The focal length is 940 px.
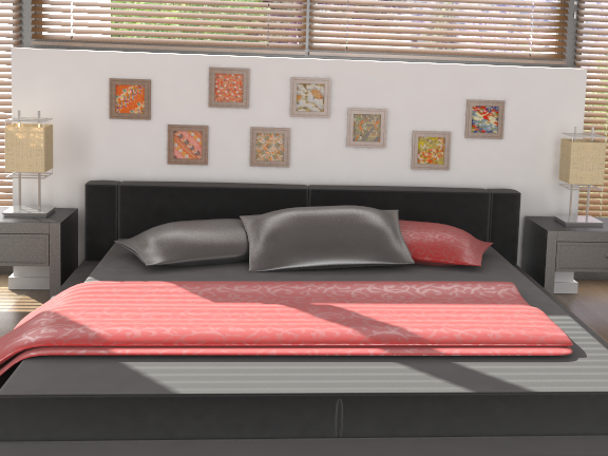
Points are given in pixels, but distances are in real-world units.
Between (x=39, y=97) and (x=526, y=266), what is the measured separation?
259 centimetres

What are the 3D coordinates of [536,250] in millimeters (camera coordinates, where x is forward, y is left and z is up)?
(4627, -1164, -115)

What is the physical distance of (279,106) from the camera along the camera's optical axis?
15.5 feet

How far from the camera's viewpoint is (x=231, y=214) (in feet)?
15.2

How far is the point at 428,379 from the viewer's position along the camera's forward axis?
273 centimetres

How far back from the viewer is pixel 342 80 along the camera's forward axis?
15.5 feet

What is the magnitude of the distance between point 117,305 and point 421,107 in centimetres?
213

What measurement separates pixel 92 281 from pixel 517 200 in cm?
214

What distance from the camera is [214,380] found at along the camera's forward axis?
8.86 ft

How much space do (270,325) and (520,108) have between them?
2.32 meters

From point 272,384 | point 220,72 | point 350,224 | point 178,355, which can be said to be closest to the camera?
point 272,384

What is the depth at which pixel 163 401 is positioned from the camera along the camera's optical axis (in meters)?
2.59

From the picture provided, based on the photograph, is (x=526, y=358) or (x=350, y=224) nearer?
(x=526, y=358)

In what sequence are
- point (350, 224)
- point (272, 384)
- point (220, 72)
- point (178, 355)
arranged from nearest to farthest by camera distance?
point (272, 384) < point (178, 355) < point (350, 224) < point (220, 72)

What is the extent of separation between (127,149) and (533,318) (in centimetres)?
238

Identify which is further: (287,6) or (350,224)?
(287,6)

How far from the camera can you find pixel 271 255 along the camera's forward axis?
4012mm

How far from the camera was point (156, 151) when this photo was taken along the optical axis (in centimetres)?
475

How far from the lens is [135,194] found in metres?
4.60

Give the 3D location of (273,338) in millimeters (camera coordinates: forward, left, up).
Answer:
(2950, 91, -341)

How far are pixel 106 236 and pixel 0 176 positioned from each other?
802 millimetres

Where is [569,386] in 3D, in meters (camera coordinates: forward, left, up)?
(2.68, -0.76, -0.46)

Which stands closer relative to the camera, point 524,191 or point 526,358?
point 526,358
